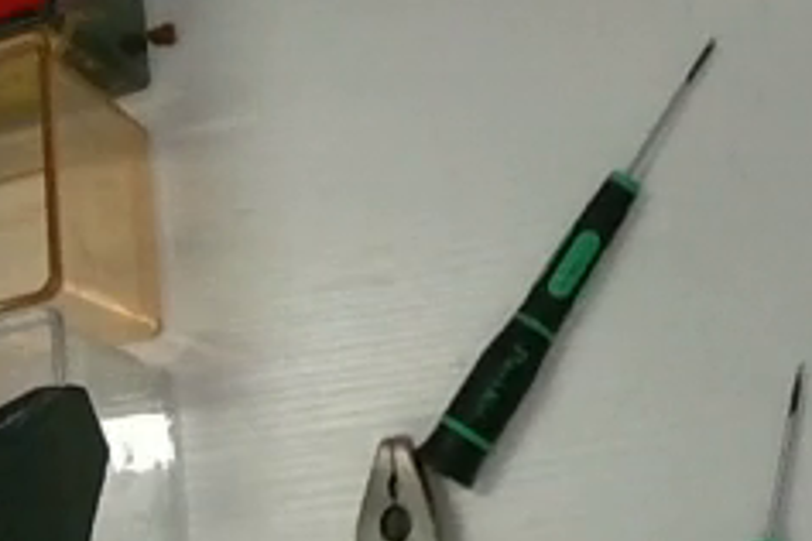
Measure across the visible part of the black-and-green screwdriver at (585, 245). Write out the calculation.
Real size ≈ 14.5 cm
Opposite edges: (442, 471), (715, 44)
Size in the image = √((715 - 442)² + (471 - 44)²) = 507 px
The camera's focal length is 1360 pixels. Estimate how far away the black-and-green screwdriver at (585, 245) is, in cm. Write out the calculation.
Distance from the camera = focal length · real size / size in the image = 1360 · 14.5 / 507 = 38.9 cm
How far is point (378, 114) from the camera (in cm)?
41.6
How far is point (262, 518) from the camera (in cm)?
38.8
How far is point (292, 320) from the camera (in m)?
0.404
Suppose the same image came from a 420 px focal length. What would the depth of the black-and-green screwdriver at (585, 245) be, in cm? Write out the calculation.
Distance from the camera = focal length · real size / size in the image = 420 · 14.5 / 507 = 12.0 cm
